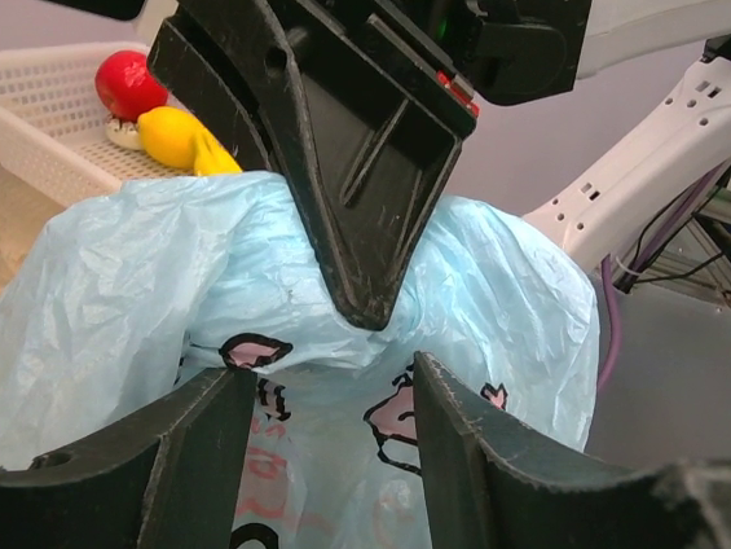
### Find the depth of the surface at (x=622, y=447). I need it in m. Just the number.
0.491

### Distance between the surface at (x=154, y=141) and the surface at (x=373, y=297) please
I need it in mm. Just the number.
547

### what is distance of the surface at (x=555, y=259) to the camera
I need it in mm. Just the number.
170

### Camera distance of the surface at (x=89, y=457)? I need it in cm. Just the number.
7.2

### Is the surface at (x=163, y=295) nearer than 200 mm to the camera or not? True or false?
True

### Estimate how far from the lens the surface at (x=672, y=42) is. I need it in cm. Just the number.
29.4

